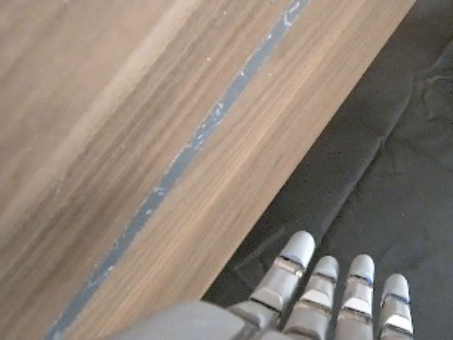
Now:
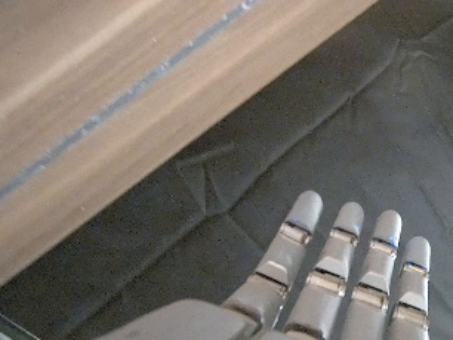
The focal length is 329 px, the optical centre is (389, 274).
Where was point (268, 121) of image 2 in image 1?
[312, 193]
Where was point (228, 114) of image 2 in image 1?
[273, 201]
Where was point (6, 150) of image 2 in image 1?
[67, 236]
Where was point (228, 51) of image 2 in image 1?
[274, 95]
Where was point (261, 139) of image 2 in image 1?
[309, 213]
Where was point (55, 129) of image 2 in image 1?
[118, 203]
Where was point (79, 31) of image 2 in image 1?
[131, 16]
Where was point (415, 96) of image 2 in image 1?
[445, 116]
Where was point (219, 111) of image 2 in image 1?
[266, 194]
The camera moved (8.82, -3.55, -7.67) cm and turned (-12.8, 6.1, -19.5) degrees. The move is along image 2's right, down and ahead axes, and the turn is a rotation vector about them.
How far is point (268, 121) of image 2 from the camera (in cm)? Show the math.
In image 1: (312, 193)
Lens distortion: small, but non-square pixels can throw off triangulation
Depth by eye ≈ 52.7 cm
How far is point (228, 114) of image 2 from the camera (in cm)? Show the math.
In image 1: (273, 201)
Lens distortion: small, but non-square pixels can throw off triangulation
Depth by eye ≈ 51.4 cm
